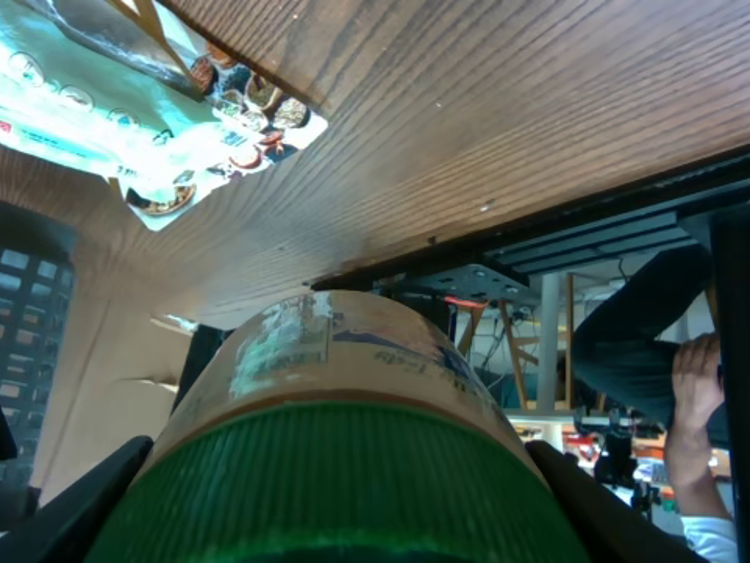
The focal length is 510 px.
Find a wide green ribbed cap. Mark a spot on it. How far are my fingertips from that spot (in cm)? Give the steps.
Where the fingertips would meet: at (352, 465), depth ≈ 9.5 cm
Wide green ribbed cap: at (317, 482), depth ≈ 6.0 cm
Ahead = object depth − fingertip depth = 6.0 − 9.5 = -3.5 cm
Right of the fingertips ≈ -0.4 cm
Down from the fingertips ≈ -1.1 cm
Distance = √(ahead² + right² + down²) = √((-3.5)² + (-0.4)² + (-1.1)²) = 3.7 cm
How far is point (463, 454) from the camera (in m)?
0.067
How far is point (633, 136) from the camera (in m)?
0.256
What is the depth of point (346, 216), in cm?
39.7
